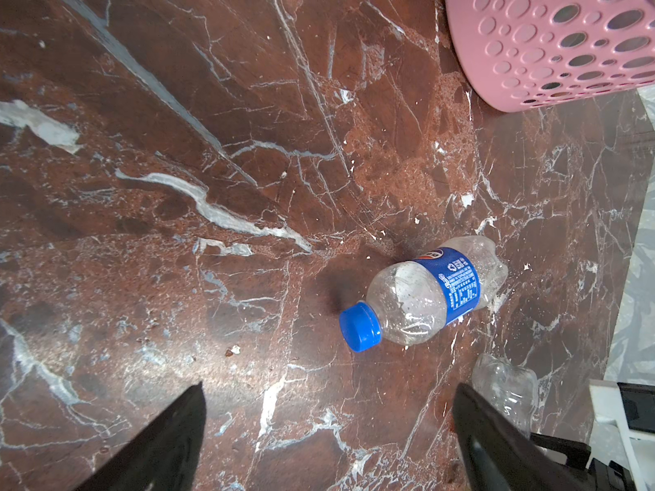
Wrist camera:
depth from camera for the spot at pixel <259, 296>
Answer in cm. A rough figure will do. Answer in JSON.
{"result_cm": 20}
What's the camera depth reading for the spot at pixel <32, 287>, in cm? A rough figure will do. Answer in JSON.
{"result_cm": 14}
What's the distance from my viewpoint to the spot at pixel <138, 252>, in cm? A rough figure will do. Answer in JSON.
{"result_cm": 16}
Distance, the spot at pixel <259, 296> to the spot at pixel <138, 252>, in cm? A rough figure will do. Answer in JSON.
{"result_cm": 8}
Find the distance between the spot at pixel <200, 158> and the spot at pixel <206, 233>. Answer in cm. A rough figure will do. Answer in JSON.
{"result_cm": 4}
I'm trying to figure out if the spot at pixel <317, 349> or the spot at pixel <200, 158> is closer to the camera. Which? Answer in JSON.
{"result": "spot at pixel <200, 158>"}
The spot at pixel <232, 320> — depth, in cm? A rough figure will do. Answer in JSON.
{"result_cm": 19}
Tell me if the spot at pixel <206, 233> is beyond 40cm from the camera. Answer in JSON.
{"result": false}
